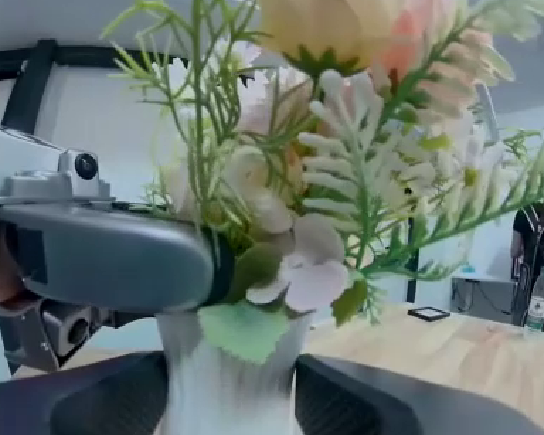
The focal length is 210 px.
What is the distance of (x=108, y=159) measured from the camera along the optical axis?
0.667 m

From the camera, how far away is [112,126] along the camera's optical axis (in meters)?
0.684

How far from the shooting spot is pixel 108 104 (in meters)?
0.678

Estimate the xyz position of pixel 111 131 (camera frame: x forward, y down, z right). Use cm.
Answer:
(68.0, -36.7, -61.1)

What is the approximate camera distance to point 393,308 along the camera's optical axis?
0.849 m

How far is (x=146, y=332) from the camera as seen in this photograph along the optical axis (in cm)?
66.8

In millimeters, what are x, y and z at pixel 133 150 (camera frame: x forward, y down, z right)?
(724, -280, -528)

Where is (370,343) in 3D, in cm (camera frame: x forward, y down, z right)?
(50.7, 32.9, 28.0)

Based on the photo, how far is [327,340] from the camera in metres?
0.520

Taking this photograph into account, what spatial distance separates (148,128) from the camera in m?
0.763

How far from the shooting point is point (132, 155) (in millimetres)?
720

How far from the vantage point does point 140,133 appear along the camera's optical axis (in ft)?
2.446

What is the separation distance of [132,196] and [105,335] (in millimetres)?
561
